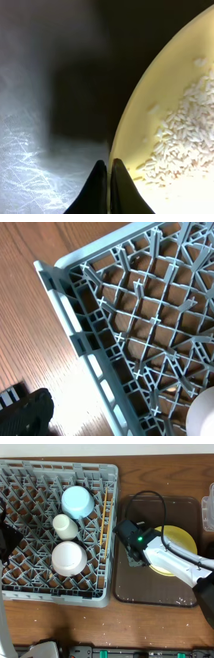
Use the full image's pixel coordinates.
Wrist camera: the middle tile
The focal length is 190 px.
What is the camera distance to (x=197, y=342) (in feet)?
0.967

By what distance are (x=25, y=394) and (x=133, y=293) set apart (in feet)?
0.860

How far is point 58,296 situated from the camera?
0.258m

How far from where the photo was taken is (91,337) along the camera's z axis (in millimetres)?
322

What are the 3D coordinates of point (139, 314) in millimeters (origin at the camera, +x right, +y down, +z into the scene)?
(56, -25, 322)

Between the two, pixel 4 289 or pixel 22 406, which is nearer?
pixel 22 406

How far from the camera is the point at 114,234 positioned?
32.0cm

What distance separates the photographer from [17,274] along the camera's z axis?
1.256ft

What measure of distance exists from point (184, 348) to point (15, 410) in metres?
0.276

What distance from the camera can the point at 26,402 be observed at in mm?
83

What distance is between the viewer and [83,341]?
26.7 centimetres

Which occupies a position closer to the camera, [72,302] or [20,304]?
[72,302]

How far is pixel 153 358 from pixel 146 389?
52mm

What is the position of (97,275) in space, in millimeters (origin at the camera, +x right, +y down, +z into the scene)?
(-14, -89, 327)

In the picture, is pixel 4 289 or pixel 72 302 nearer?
pixel 72 302

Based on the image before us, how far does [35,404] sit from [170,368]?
0.256m

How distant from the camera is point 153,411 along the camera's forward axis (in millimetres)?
295
